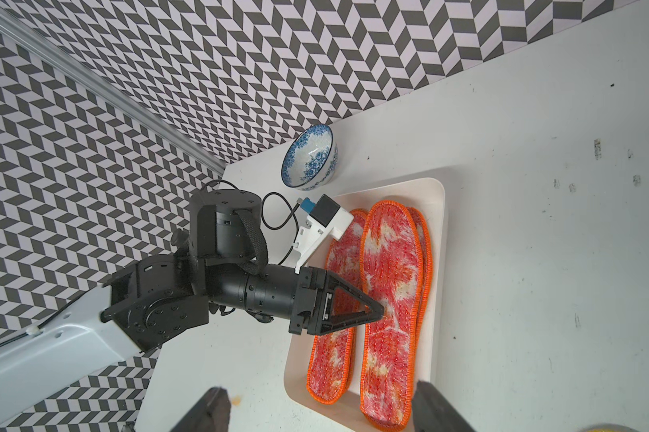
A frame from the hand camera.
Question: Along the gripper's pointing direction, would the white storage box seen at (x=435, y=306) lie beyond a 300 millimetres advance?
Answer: No.

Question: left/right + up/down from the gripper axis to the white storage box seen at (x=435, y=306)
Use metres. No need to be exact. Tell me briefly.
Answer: Shift 0.14 metres to the right and 0.09 metres down.

